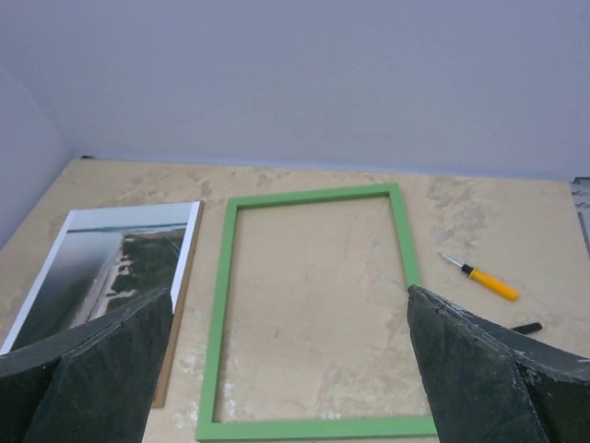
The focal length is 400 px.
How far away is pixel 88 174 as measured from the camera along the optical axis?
36.96 inches

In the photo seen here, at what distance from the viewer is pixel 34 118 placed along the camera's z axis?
2.939 feet

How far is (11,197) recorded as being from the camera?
85.0cm

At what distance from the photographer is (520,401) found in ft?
0.242

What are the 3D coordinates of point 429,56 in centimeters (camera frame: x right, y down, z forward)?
(20.7, -25.4, 62.0)

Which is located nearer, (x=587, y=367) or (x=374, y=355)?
(x=587, y=367)

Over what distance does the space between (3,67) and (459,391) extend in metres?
1.026

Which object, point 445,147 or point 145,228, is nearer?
point 445,147

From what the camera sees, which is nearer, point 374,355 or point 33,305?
point 374,355

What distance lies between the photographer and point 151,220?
2.658 feet

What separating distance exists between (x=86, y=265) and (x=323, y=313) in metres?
0.468

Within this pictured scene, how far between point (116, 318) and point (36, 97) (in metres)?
0.985

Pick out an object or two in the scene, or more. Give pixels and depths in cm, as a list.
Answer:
- yellow-handled screwdriver (486, 277): 62.0 cm

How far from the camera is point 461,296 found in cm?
62.1

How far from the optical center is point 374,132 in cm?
75.2

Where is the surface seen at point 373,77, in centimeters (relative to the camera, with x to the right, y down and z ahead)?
(13.1, -23.8, 66.7)

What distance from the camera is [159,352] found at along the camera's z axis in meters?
0.133

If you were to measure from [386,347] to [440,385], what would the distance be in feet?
1.650
